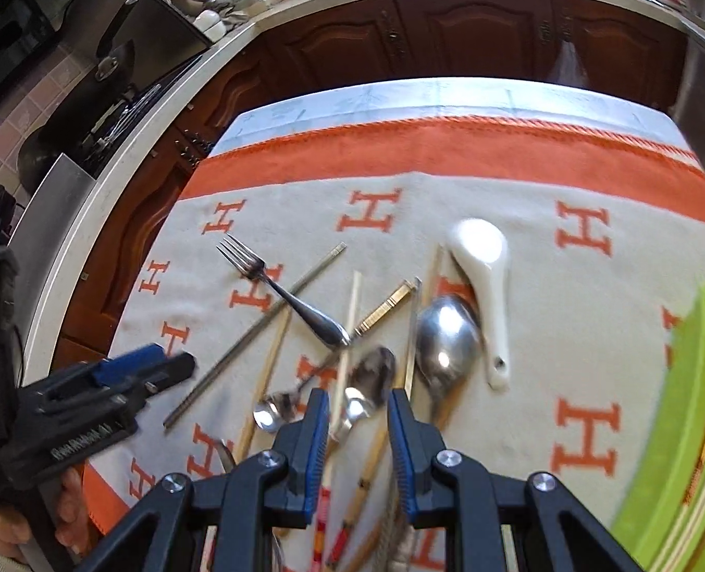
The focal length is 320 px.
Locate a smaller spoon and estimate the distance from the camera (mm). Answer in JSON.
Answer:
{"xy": [372, 373], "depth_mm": 189}

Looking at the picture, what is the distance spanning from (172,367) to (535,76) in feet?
2.959

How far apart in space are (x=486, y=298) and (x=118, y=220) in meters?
0.507

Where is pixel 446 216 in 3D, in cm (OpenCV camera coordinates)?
(7.1, -5.4, 23.2)

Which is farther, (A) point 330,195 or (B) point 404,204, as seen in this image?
(A) point 330,195

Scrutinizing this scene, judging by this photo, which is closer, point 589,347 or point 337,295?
point 589,347

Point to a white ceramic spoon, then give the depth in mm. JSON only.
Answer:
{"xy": [486, 279], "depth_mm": 183}

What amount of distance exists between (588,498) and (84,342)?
58.5 centimetres

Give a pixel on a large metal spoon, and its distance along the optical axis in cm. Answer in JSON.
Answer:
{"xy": [447, 342], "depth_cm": 18.0}

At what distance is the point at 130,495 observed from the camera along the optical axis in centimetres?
21.1

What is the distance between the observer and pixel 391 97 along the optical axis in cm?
34.4

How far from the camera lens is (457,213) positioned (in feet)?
0.755

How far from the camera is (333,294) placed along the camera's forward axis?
0.766 ft

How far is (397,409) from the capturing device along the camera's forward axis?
105mm

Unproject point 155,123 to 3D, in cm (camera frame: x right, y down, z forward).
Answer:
(-33.1, -28.5, 41.3)

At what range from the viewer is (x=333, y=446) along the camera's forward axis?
7.01 inches

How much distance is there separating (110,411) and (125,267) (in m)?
0.416

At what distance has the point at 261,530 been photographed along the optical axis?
5.1 centimetres

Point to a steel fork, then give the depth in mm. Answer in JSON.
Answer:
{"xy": [283, 290], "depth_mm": 244}

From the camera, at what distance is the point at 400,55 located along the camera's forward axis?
2.082 ft

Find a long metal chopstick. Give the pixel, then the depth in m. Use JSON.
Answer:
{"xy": [251, 332], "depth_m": 0.242}

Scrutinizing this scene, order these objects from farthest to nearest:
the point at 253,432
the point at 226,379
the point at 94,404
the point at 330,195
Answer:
the point at 330,195, the point at 226,379, the point at 253,432, the point at 94,404
